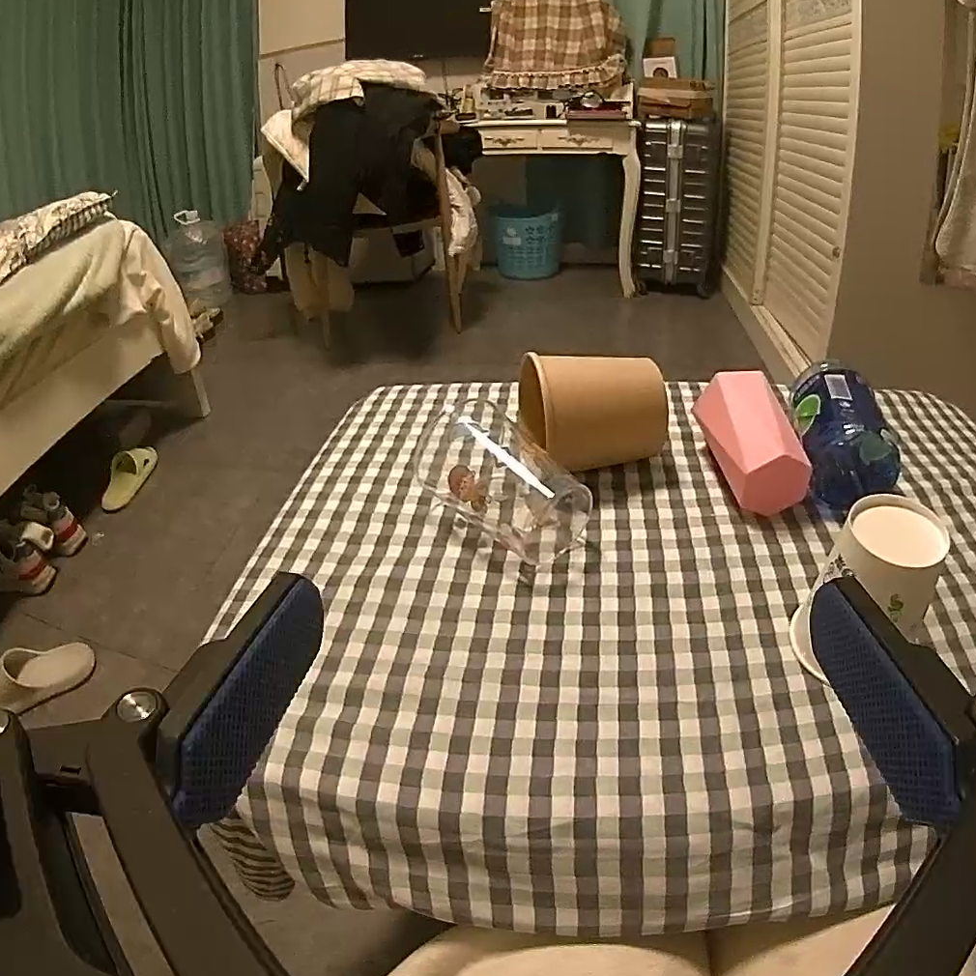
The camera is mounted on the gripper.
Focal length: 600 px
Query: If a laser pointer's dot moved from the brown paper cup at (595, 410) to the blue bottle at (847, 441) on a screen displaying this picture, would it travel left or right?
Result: Right.
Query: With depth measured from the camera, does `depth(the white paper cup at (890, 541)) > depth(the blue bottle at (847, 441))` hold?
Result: No.
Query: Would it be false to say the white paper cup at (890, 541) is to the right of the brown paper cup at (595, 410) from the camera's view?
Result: No.
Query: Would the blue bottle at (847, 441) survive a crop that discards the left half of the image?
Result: Yes.
